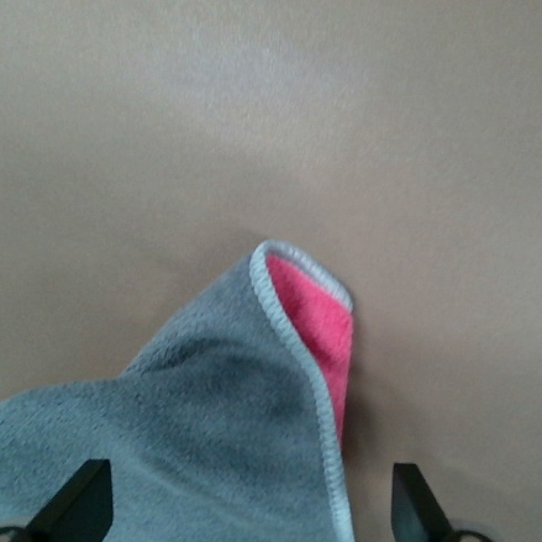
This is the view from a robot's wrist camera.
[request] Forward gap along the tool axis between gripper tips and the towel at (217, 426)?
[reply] 0.5 in
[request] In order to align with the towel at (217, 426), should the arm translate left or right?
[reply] Left
